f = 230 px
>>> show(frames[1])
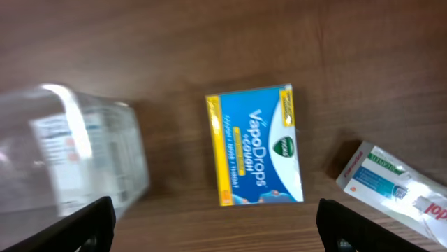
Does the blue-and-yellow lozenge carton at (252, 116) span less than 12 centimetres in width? Yes
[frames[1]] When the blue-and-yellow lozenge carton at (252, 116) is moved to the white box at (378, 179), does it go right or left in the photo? Right
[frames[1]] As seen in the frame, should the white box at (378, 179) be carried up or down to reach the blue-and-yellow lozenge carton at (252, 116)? Up
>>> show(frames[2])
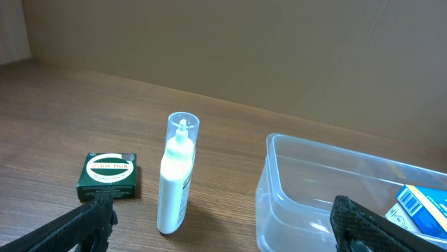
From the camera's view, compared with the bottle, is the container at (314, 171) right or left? Right
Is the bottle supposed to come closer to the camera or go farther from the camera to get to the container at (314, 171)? Farther
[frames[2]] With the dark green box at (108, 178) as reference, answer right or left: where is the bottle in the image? Right
